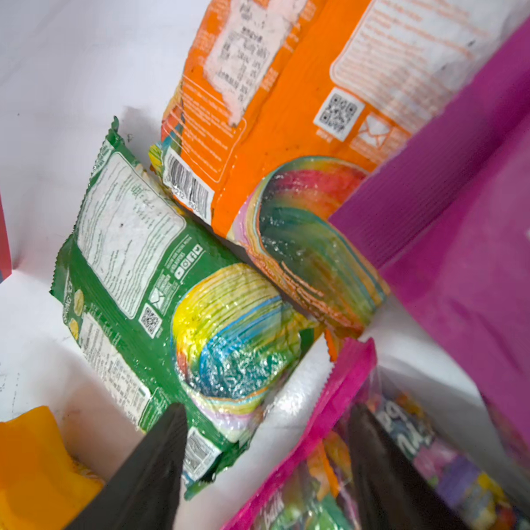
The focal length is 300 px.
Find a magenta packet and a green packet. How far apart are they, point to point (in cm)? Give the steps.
Magenta packet: at (524, 227), depth: about 5.7 cm
Green packet: at (188, 332), depth: about 13.1 cm
Gap across the image: about 9.2 cm
Depth gap = 13.1 - 5.7 = 7.4 cm
Distance = sqrt(gap across the image^2 + depth gap^2) = sqrt(9.2^2 + 7.4^2) = 11.8 cm
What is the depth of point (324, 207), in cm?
10.1
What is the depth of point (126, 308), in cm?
14.9
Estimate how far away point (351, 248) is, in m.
0.102
